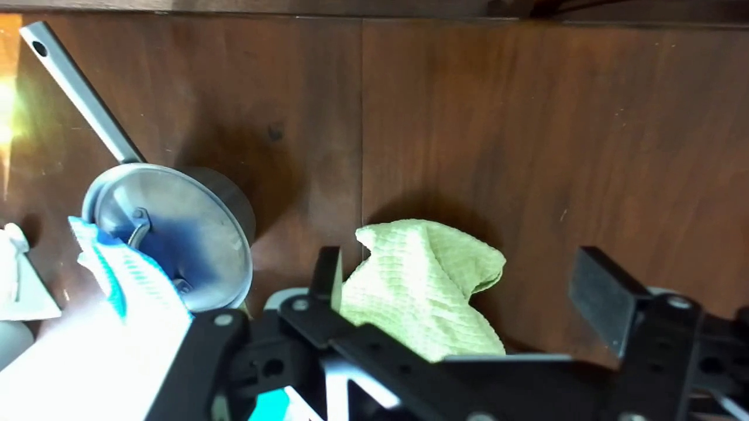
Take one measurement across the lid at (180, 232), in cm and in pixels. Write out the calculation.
Actual size: about 18.2 cm
Edges: (109, 170), (244, 289)
Size in the image = sqrt((244 - 109)^2 + (289 - 170)^2) = 180 px
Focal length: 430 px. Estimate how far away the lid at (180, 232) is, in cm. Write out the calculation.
Depth = focal length * actual size / size in the image = 430 * 18.2 / 180 = 43.5 cm
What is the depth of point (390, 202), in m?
0.492
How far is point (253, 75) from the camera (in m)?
0.459
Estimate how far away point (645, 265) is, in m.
0.475
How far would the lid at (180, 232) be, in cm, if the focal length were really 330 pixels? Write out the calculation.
Depth = focal length * actual size / size in the image = 330 * 18.2 / 180 = 33.4 cm
